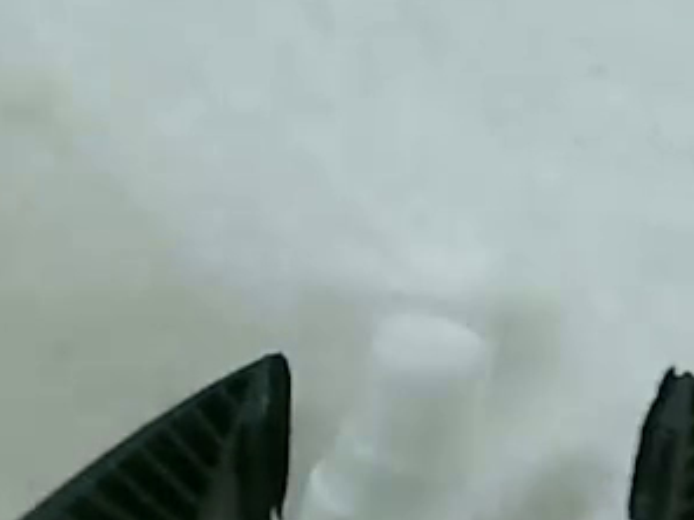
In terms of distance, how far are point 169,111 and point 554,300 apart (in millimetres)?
61

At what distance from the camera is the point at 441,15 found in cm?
14.4

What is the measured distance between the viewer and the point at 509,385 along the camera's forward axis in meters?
0.156

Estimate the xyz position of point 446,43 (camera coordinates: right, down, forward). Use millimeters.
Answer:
(14, -30, 144)

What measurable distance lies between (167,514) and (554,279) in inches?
2.76

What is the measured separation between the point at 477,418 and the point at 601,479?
0.022 meters

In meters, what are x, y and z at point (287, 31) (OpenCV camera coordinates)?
(-0.008, -0.031, 0.146)

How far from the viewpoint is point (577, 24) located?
0.143 metres

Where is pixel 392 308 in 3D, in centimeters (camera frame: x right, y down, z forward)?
(0.7, 0.7, 15.4)

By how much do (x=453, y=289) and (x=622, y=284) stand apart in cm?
2.4

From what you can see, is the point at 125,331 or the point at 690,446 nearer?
the point at 690,446

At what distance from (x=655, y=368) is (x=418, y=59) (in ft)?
0.186

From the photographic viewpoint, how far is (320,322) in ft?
0.512

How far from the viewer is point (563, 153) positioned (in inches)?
5.78

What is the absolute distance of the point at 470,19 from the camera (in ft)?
0.471

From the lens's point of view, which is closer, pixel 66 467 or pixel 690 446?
pixel 690 446

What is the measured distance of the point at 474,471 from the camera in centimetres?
15.8

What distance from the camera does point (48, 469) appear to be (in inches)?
6.55

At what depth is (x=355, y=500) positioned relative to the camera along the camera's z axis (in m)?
0.153

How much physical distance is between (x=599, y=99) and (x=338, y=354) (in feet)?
0.171
